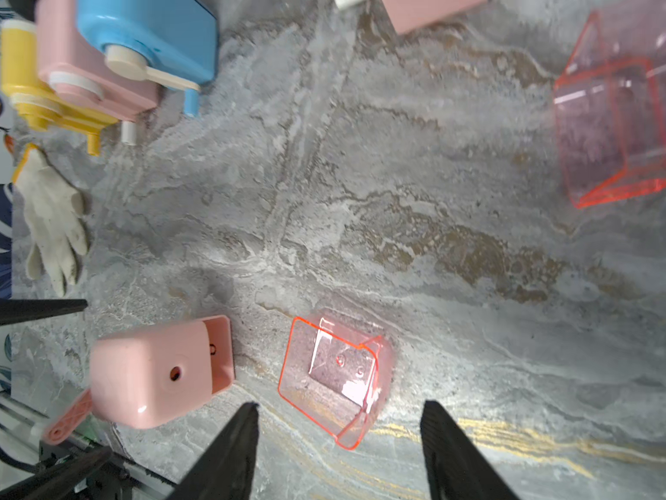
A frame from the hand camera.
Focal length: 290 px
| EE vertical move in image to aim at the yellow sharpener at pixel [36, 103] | Up. |
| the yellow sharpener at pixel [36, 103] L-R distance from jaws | Left 28.5 cm. |
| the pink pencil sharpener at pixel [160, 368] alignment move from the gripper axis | Left 11.2 cm, down 4.9 cm. |
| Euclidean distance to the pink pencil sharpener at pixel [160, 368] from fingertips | 13.8 cm. |
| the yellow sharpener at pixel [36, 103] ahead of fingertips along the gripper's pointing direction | 23.2 cm. |
